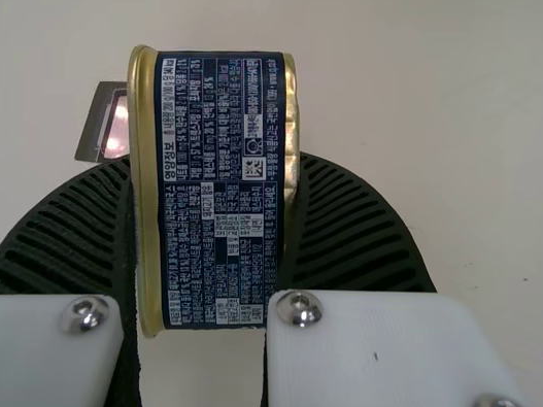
How long is the can seen at (215, 114), measured along its longest visible side, in millimetres?
80
Can I get the width of the can seen at (215, 114), in millimetres?
45
